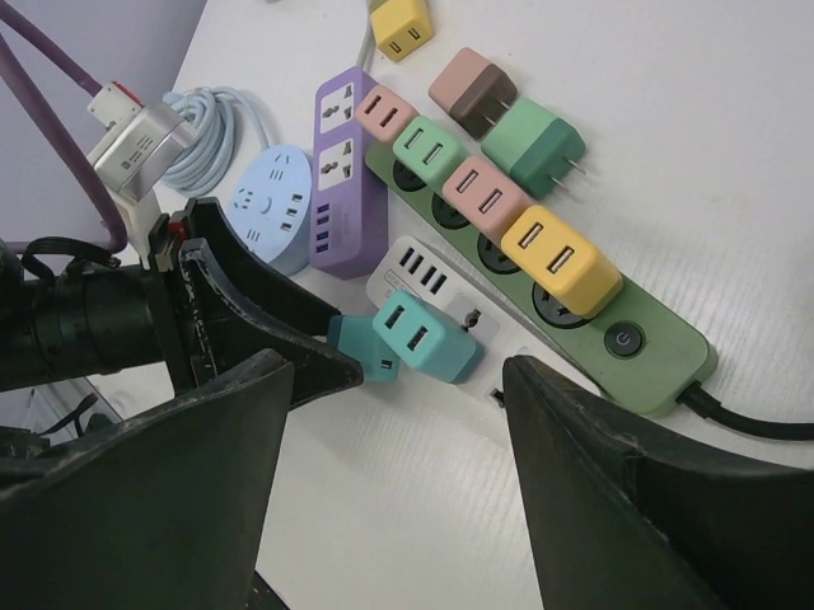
To separate the green power strip at (642, 355) from the gripper, is it good advice to move the green power strip at (642, 355) toward the camera image's left?
Answer:
No
If the screen darkens row by row starting at the top, which of the yellow plug at (547, 248) or the green power strip at (642, 355) goes dark first?
Answer:
The yellow plug
After swapping the white power strip at (413, 267) with the green power strip at (642, 355), is the green power strip at (642, 355) on the right or left side of the white power strip at (413, 267), as seen by the camera?
Answer:
Left
Reading across the image the way English is read, which one comes later, the white power strip at (413, 267) or the yellow plug at (547, 248)?
Answer:
The yellow plug
Would turning the camera to the left make the yellow plug at (547, 248) drift toward the edge of the frame?
Answer:
Yes
